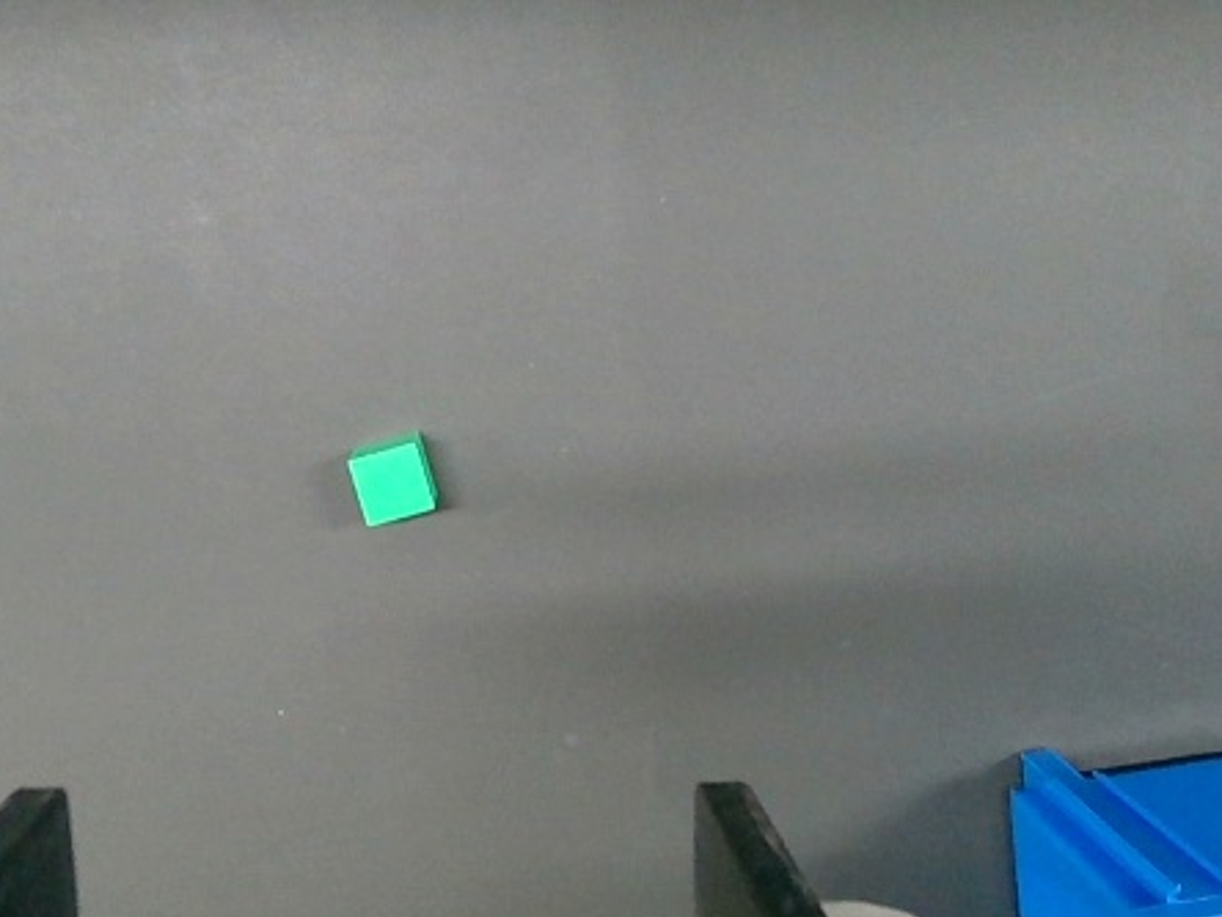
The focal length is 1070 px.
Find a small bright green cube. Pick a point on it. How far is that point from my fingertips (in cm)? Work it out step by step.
Where the fingertips would meet: pixel (387, 856), depth ~ 16.4 cm
Small bright green cube: pixel (394, 480), depth ~ 52.9 cm
Ahead = object depth - fingertip depth = 52.9 - 16.4 = 36.5 cm
Right of the fingertips ~ -1.9 cm
Down from the fingertips ~ -4.8 cm
Straight-line distance = sqrt(ahead**2 + right**2 + down**2) = sqrt(36.5**2 + (-1.9)**2 + (-4.8)**2) = 36.9 cm
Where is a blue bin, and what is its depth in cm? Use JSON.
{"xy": [1176, 868], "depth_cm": 46.4}
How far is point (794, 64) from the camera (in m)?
0.520
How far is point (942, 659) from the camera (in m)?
0.571
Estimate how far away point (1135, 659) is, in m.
0.568
